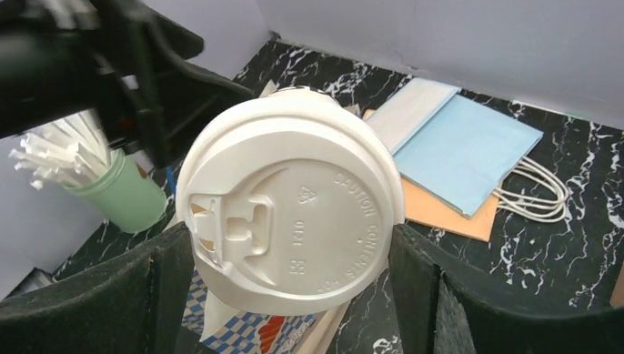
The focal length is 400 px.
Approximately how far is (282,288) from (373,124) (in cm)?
61.4

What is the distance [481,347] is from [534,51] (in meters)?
0.710

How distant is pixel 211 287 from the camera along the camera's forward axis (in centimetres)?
14.9

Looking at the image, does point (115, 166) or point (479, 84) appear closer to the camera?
point (115, 166)

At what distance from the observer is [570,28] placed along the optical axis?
0.593 m

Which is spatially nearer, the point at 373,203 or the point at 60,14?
the point at 373,203

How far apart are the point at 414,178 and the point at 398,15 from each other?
1.058ft

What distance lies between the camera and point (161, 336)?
0.367 ft

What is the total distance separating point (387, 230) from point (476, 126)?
61.5 cm

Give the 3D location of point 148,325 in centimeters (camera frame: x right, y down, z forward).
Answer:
(-4.3, 3.9, 10.3)

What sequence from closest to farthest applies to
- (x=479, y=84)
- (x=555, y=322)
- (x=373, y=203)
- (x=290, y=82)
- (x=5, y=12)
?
1. (x=555, y=322)
2. (x=373, y=203)
3. (x=5, y=12)
4. (x=479, y=84)
5. (x=290, y=82)

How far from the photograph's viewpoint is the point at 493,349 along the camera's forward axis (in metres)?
0.065

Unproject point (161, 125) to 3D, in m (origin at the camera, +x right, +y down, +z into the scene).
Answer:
(-0.082, -0.028, 0.215)

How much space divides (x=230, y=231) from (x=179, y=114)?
0.115m

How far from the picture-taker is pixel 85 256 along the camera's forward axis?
2.406ft

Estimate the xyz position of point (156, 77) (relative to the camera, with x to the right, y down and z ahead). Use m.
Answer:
(-0.080, -0.050, 0.201)

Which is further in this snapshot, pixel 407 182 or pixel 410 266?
pixel 407 182

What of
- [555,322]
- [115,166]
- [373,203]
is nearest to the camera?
[555,322]

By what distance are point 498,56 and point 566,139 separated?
18.0cm

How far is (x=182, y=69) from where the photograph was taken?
0.205m

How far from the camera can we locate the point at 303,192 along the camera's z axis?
5.36 inches

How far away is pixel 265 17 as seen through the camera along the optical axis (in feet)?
3.197

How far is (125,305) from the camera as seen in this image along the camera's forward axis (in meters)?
0.090
